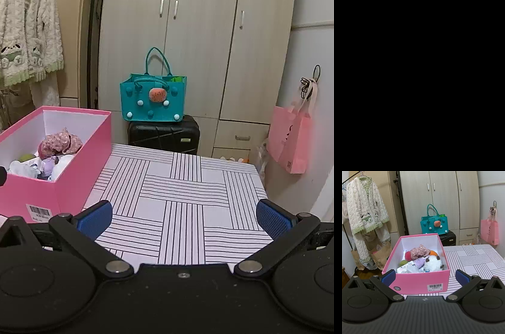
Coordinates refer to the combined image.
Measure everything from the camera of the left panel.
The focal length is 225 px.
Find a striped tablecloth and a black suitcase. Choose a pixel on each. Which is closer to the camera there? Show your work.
Striped tablecloth: at (187, 213), depth ≈ 40.9 cm
Black suitcase: at (164, 133), depth ≈ 107.6 cm
Depths: 40.9 < 107.6
Closer to the camera: striped tablecloth
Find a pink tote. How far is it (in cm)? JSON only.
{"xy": [288, 137], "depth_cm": 99.3}
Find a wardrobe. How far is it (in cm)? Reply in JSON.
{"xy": [198, 17], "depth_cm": 102.0}
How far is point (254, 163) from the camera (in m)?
1.365
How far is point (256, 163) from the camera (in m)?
1.347
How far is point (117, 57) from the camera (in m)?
1.085
